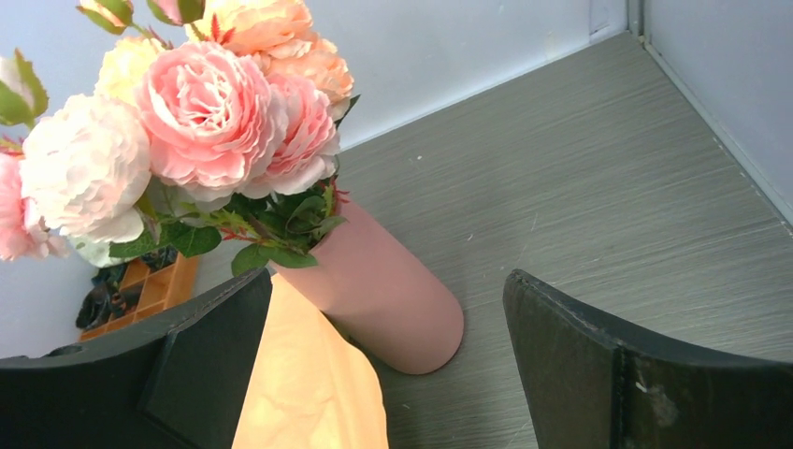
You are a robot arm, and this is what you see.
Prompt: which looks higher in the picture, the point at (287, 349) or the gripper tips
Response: the gripper tips

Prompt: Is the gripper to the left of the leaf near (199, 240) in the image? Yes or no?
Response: no

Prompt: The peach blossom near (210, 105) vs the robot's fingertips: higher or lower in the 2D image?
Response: higher

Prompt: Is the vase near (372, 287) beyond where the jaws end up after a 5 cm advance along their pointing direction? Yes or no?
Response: yes

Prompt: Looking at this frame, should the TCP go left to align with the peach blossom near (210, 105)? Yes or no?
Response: yes

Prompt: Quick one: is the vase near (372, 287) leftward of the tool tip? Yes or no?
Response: yes

